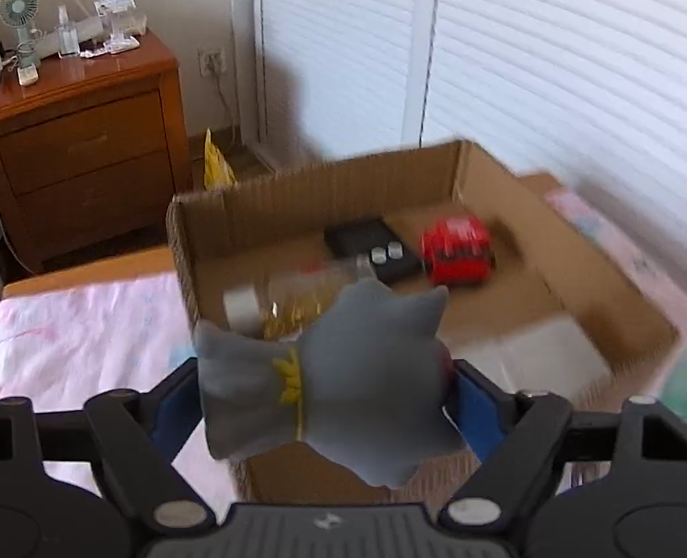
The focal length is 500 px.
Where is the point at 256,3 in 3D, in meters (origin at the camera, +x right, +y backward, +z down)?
(-0.249, -1.265, -0.794)

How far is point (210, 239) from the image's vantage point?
360 millimetres

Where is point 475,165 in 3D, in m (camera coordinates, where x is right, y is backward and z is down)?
(0.112, -0.404, -0.095)

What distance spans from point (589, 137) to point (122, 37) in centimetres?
103.0

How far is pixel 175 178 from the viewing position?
112.4 cm

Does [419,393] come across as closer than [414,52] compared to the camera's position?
Yes

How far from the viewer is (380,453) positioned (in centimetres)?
12.5

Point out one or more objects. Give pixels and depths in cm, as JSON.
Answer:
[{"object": "open cardboard box", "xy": [635, 309], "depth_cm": 27.3}]

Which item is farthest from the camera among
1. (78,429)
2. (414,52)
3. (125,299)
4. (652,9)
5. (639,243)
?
(414,52)

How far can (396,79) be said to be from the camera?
870 millimetres

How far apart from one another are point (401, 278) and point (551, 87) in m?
0.389

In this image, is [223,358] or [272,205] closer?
[223,358]

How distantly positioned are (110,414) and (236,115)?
157.6 cm

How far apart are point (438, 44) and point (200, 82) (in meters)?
0.928

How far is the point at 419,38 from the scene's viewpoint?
734 millimetres

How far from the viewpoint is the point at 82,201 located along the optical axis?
101.9 centimetres

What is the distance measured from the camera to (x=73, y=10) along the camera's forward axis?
3.372ft

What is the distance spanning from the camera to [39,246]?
102.4cm
